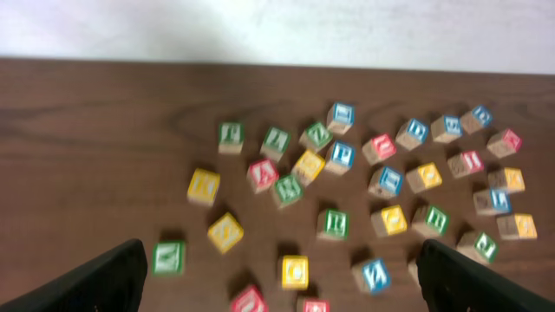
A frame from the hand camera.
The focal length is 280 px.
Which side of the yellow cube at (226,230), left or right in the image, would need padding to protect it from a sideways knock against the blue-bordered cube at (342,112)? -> Right.
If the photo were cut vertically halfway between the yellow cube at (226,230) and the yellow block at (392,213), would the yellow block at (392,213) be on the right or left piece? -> Right.
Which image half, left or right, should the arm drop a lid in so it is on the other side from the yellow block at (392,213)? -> Left.
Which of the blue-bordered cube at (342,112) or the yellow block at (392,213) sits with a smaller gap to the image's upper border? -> The blue-bordered cube.
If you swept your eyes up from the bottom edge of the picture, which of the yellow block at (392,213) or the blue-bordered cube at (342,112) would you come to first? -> The yellow block.
